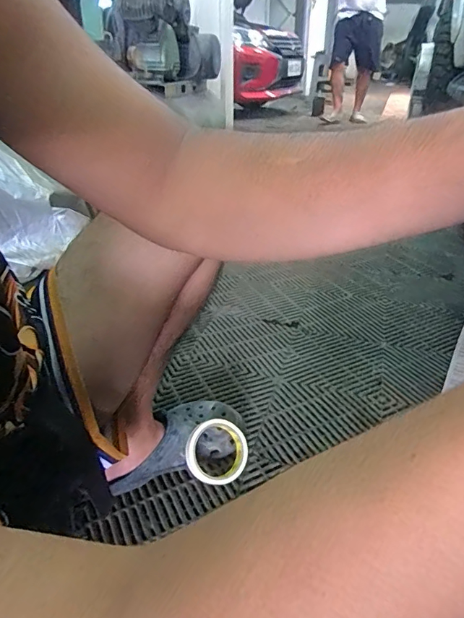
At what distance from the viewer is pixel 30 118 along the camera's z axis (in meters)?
0.249

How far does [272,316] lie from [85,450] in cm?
70.9

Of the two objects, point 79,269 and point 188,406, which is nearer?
point 79,269

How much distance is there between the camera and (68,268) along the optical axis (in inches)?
18.88

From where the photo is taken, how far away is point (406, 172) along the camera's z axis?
195 mm

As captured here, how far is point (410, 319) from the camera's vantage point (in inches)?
41.01

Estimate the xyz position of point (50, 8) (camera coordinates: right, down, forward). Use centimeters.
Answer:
(-10.1, -16.7, 23.3)

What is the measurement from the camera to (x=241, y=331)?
1000 millimetres

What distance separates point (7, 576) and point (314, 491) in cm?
10.7

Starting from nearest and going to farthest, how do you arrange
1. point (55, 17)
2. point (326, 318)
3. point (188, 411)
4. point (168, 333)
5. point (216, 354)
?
point (55, 17)
point (168, 333)
point (188, 411)
point (216, 354)
point (326, 318)

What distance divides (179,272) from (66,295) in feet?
0.431

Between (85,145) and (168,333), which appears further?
(168,333)

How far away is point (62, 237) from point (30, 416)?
3.002ft

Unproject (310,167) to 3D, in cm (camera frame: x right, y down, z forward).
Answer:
(4.2, -7.6, 22.5)

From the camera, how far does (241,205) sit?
25.9cm

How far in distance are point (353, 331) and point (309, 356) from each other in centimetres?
15.8

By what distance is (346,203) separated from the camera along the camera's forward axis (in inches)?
8.69

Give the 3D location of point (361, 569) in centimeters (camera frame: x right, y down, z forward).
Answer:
(4.0, 8.0, 12.9)

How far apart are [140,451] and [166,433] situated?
55 millimetres

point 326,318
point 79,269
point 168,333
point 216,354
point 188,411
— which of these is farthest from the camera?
point 326,318

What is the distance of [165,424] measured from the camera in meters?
0.637

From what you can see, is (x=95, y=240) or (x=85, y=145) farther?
(x=95, y=240)

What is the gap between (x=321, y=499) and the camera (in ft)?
0.456
